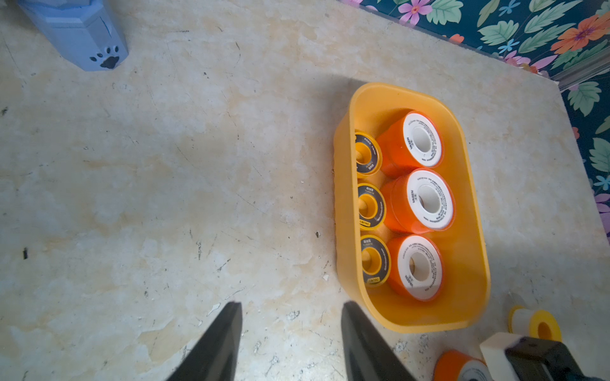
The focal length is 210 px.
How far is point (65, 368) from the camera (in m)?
0.17
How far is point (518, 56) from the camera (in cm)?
50.4
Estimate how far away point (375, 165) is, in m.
0.28
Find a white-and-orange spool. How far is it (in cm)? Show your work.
Position in the image: (410, 143)
Opposite edges: (381, 150), (439, 134)
Size in the image = √((439 − 381)² + (150 − 134)²) = 60 px
Actual size ≈ 7.8 cm
Distance from the camera = focal length × actual size ÷ size in the image = 210 × 7.8 ÷ 60 = 27.3 cm
